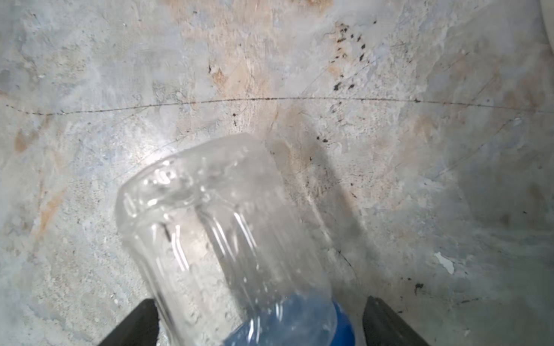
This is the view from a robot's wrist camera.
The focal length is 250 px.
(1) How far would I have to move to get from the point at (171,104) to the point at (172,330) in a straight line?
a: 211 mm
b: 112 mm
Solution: b
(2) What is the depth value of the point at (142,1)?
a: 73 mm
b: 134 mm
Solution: b
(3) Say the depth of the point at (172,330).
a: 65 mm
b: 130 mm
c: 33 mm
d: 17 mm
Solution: b
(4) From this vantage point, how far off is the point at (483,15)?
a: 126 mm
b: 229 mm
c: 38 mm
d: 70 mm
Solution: a
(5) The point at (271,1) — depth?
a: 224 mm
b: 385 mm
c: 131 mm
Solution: c
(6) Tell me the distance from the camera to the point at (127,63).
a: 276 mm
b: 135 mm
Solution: b
